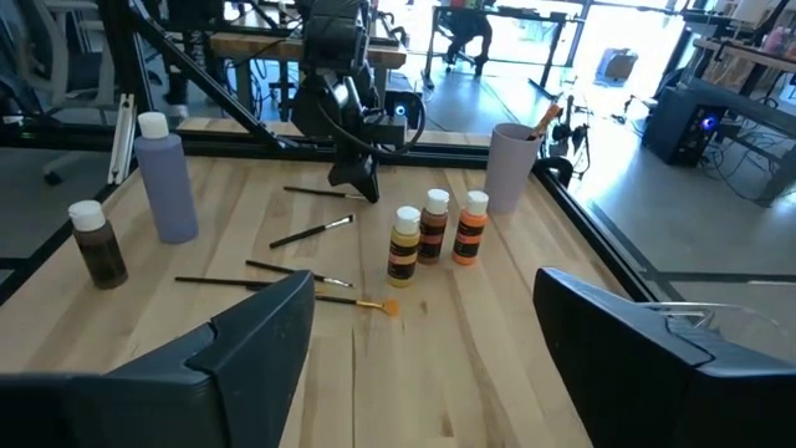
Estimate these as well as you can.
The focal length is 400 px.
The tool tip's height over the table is 269mm.
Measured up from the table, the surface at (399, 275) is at 18mm.
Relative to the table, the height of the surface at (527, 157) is 100mm.
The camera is 344mm above the table.
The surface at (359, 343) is 0mm above the table.
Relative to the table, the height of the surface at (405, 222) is 92mm.
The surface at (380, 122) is 133mm above the table.
